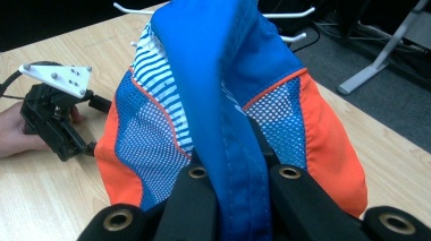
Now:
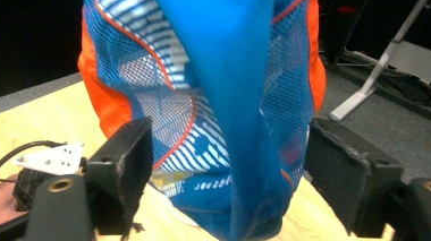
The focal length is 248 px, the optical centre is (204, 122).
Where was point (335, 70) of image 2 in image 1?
[346, 44]
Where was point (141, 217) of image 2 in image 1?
hidden
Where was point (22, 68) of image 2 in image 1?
[26, 25]
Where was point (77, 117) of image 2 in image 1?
[84, 58]
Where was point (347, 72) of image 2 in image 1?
[359, 47]
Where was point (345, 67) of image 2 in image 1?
[357, 41]
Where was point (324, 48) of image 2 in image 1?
[338, 19]
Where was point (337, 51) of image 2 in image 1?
[351, 24]
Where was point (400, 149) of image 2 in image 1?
[407, 125]
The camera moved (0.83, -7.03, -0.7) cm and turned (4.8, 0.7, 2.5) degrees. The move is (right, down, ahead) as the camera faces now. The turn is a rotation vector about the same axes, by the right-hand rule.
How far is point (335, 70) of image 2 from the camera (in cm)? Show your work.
Same point in image 1: (346, 44)
Lens distortion: small
With the camera's turn undone = (346, 44) rotated by (-4.8, -0.7, -2.5) degrees = (336, 61)
Disparity in y = 61 - 70 = -9 px, too small to triangulate
Depth by eye ≈ 182.8 cm
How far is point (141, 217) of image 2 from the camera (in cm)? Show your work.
Same point in image 1: hidden, so can't triangulate
Depth by eye ≈ 39.4 cm
